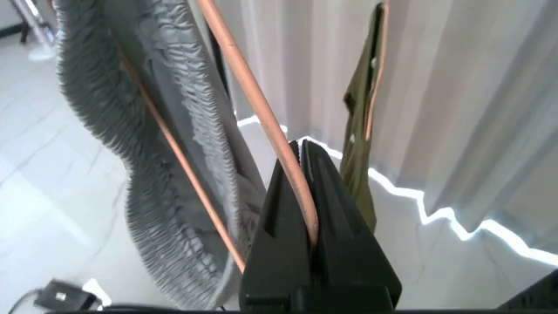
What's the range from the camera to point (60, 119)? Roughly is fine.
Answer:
2.0 meters
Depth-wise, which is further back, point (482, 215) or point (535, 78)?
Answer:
point (482, 215)
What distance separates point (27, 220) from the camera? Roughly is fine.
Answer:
1.4 meters
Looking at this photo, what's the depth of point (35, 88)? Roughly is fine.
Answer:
2.3 meters
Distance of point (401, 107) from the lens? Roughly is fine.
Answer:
1.2 meters
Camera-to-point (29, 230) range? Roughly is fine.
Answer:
1.4 meters
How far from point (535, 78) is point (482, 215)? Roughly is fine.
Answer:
0.6 meters
